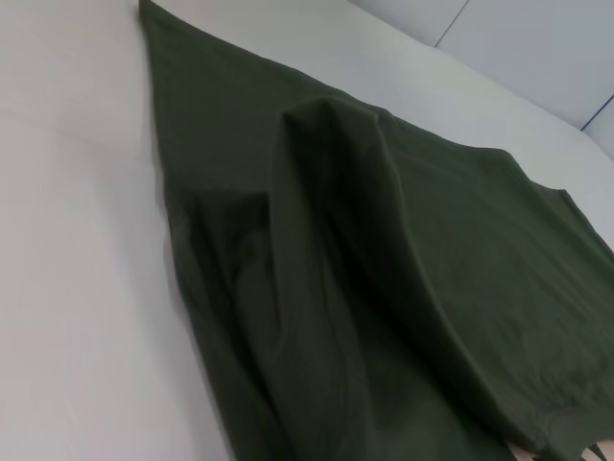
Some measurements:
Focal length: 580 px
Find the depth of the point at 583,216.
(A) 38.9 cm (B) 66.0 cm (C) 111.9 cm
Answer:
B
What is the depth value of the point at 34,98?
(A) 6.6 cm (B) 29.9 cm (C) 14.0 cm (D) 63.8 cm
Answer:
B
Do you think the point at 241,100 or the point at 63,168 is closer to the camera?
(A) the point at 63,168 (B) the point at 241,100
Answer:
A
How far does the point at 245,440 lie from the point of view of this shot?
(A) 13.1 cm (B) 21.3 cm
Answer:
B
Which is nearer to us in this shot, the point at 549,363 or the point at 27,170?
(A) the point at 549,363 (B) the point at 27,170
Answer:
B
